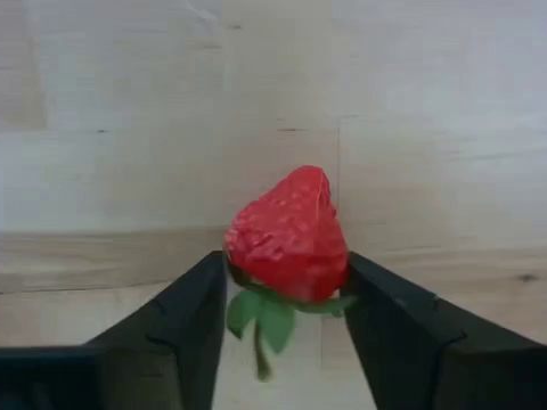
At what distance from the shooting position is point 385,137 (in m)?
0.108

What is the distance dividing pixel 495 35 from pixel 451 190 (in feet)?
0.143

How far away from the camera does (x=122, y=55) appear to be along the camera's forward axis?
3.83 inches

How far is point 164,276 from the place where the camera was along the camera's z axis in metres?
0.118

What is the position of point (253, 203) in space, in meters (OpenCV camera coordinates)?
(-0.006, 0.000, 0.103)

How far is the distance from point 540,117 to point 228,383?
0.130 metres

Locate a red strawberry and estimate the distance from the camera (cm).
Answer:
(286, 246), 9.4 cm

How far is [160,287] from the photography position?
0.391 ft

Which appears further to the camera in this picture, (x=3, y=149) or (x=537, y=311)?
(x=537, y=311)

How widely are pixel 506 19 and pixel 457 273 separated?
0.075 m

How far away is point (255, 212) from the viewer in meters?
0.100

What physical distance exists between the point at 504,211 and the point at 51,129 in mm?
137

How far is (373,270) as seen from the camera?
9.3 cm

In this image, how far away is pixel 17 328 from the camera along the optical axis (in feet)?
0.396

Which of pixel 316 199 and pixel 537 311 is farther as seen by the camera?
pixel 537 311

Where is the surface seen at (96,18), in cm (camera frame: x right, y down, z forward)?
(-4.6, -4.9, 9.4)

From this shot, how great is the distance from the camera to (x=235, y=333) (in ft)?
0.388
